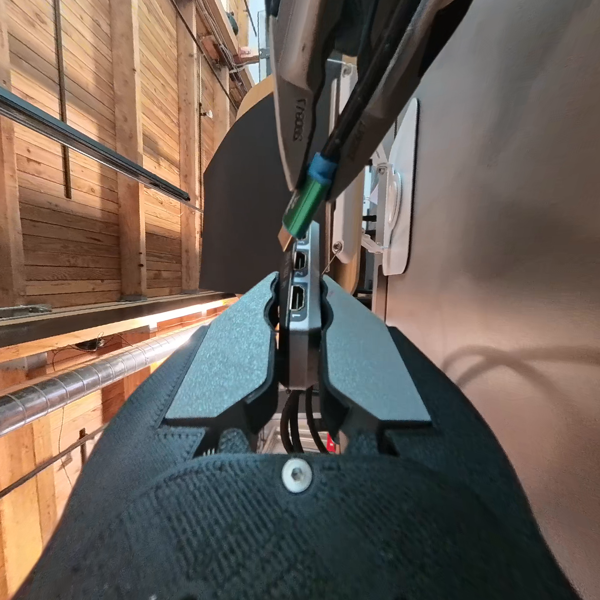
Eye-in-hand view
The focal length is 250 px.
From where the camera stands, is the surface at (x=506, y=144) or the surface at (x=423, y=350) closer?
surface at (x=506, y=144)
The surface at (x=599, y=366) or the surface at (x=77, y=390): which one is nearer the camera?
surface at (x=599, y=366)
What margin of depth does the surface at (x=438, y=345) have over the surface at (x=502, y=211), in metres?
0.080
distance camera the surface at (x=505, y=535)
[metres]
0.045
